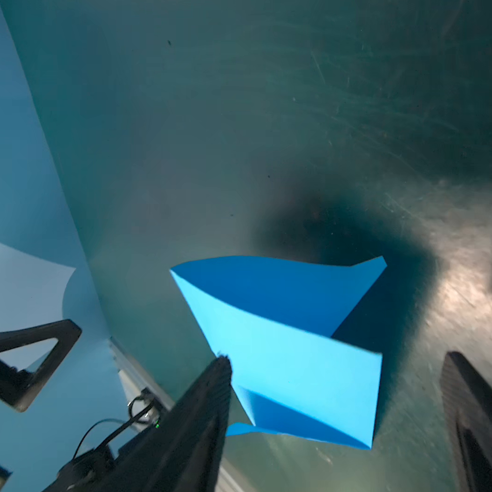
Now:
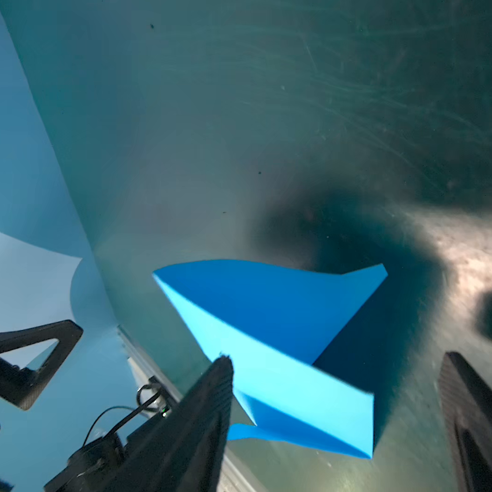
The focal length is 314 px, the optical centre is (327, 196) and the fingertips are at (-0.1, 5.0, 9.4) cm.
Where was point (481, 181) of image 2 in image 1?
[468, 178]
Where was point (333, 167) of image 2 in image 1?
[339, 169]
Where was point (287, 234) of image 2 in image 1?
[293, 232]
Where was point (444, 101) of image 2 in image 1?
[436, 111]
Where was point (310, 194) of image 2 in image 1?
[316, 195]
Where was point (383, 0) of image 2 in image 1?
[384, 26]
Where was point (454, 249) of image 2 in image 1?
[445, 238]
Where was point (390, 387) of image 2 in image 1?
[389, 372]
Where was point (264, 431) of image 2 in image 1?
[263, 429]
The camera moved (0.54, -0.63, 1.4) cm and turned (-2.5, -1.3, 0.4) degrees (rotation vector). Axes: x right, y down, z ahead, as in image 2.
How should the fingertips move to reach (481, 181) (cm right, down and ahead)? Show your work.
Same point in image 1: (468, 178)
Lens distortion: small
Without the rotation = (468, 178) rotated by (2.5, 1.3, -0.4) degrees = (477, 163)
Shift in y = 163 - 181 = -18 px
Pixels from centre = 163 - 196 = -33 px
Depth = (focal length * move down - pixels from centre * move ahead) / shift = (314 * (-0.63) - (-33) * 1.4) / (-18) = (-197.82 - (-46.2)) / (-18) = -151.62 / (-18) = 8.4 cm
Right of the camera = (x - centre x) * depth / focal length = (481 - 327) * 8.4 / 314 = 4.1 cm
Down from the camera = (y - centre y) * depth / focal length = (181 - 196) * 8.4 / 314 = -0.4 cm
Offset = (right, down, depth) - fingertips = (4.1, -0.4, 8.4) - (-0.1, 5.0, 9.4) = (4.2, -5.4, -1.0) cm
Would the fingertips close on that exact spot? no
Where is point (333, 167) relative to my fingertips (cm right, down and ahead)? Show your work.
Same point in image 1: (339, 169)
Lens distortion: small
Without the rotation = (339, 169) rotated by (2.5, 1.3, -0.4) degrees = (346, 155)
Shift in x = 346 - 333 = 13 px
Pixels from centre = 346 - 327 = 19 px
Depth = (focal length * move right - pixels from centre * move ahead) / shift = (314 * 0.54 - 19 * 1.4) / 13 = (169.56 - 26.6) / 13 = 142.96 / 13 = 11.0 cm
Right of the camera = (x - centre x) * depth / focal length = (333 - 327) * 11.0 / 314 = 0.2 cm
Down from the camera = (y - centre y) * depth / focal length = (167 - 196) * 11.0 / 314 = -1.0 cm
Offset = (right, down, depth) - fingertips = (0.2, -1.0, 11.0) - (-0.1, 5.0, 9.4) = (0.3, -6.0, 1.6) cm
Would the fingertips close on that exact spot? no
